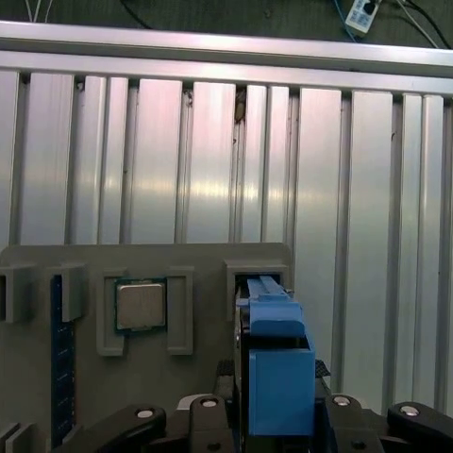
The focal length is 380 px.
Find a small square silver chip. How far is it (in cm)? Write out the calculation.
Location: (141, 299)
Edges: (117, 305), (164, 305)
Size in pixels = 164 - 117 = 47 px
Physical size ~ 3.1 cm
Depth = focal length * physical size / size in pixels = 380 * 3.1 / 47 = 25.1 cm
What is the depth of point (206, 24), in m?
1.134
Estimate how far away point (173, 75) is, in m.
0.278
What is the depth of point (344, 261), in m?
0.281
